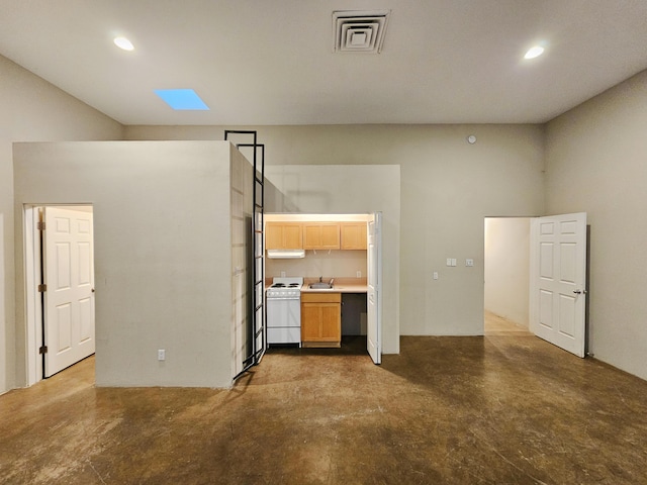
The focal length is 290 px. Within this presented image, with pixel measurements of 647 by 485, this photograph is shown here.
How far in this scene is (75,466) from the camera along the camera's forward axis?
2.18m

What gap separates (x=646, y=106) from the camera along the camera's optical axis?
11.5 ft

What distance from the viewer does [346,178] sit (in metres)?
4.32

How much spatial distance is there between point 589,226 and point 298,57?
4.74 metres

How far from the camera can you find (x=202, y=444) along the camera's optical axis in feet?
7.94

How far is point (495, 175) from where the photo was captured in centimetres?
511

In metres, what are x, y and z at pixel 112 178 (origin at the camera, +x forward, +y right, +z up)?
(3.28, -2.41, 0.73)

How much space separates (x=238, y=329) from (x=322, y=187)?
7.61 feet

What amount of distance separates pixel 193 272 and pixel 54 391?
6.67 ft

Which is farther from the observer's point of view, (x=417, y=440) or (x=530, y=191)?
(x=530, y=191)

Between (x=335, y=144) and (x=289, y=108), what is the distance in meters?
1.04

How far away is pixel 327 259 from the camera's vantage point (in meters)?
5.27

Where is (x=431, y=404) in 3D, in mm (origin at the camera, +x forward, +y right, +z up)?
(2996, 1124, -1694)

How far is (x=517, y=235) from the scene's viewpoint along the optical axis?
591 centimetres

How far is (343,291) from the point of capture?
4.51 m

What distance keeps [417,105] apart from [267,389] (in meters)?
4.45

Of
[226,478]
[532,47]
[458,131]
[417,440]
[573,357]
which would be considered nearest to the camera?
[226,478]

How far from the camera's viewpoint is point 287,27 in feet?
9.15

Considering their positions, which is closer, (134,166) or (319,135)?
(134,166)

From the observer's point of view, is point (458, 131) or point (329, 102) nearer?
point (329, 102)

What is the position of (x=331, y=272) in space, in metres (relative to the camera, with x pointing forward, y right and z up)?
(5.27, 0.14, -0.55)

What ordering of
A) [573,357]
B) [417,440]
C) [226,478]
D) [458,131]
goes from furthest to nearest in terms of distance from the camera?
1. [458,131]
2. [573,357]
3. [417,440]
4. [226,478]

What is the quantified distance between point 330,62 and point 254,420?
3.89 m
